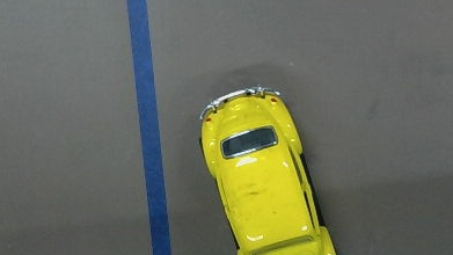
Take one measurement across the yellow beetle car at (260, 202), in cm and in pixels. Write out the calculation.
Actual size ≈ 4.3 cm
Edges: (226, 213), (312, 187)
Size in pixels = √((312 − 226)² + (213 − 187)²) = 90 px
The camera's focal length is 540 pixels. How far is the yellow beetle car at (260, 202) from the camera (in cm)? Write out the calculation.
Distance from the camera = focal length × actual size ÷ size in pixels = 540 × 4.3 ÷ 90 = 25.8 cm
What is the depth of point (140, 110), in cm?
28.2
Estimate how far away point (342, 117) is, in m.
0.27
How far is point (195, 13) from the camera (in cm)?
27.5
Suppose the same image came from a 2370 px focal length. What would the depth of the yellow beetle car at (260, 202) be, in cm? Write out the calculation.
Distance from the camera = focal length × actual size ÷ size in pixels = 2370 × 4.3 ÷ 90 = 113.2 cm
